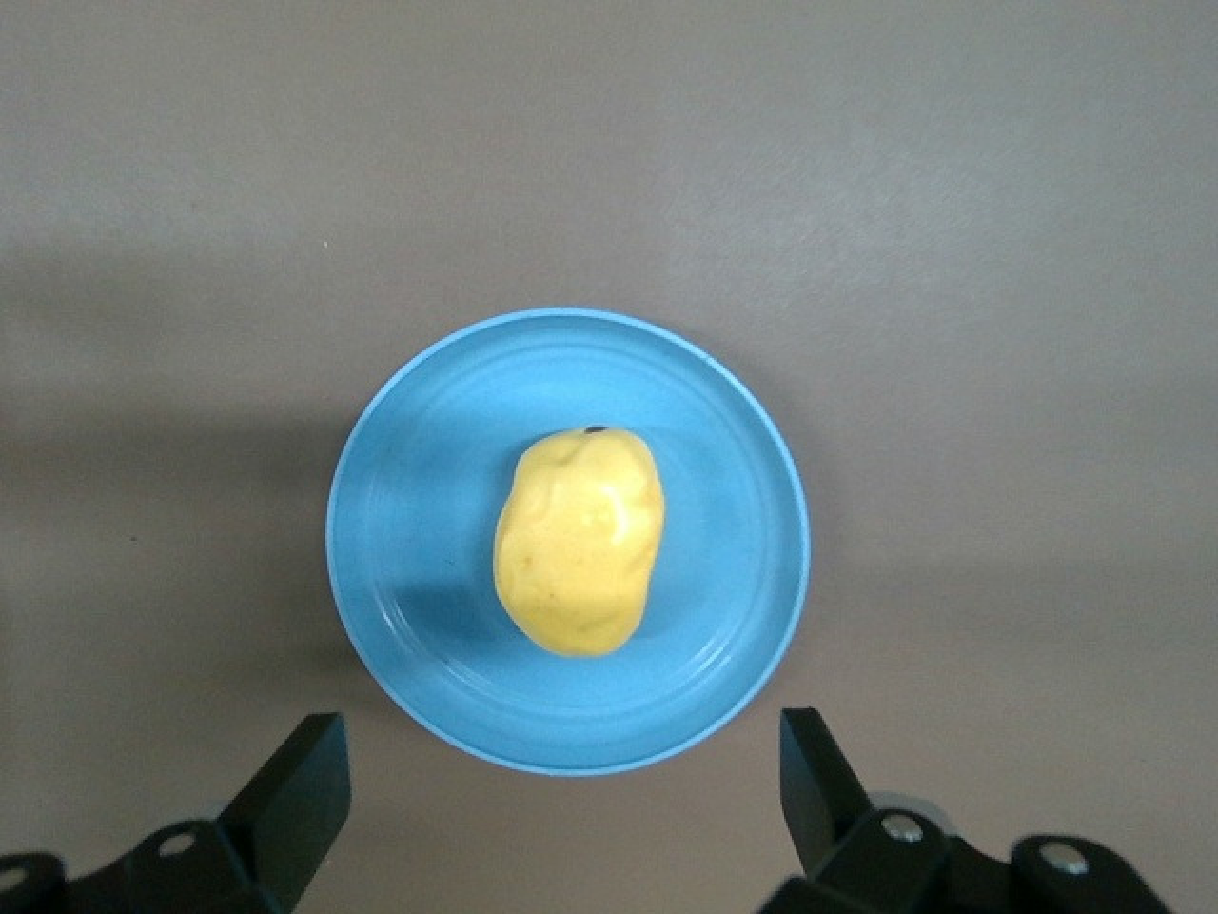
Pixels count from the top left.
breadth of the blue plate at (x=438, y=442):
7.8 inches
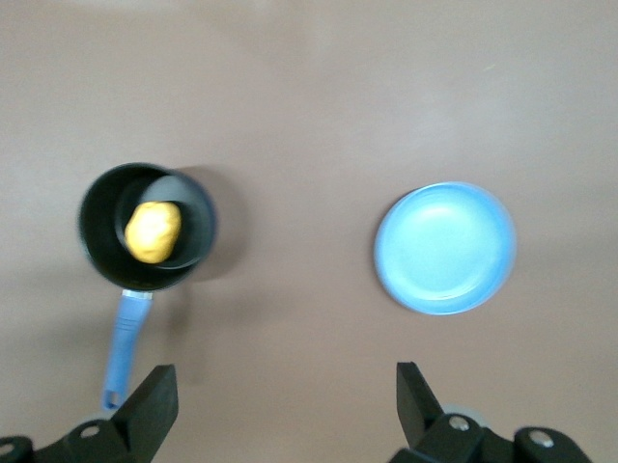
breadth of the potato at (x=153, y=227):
2.7 inches
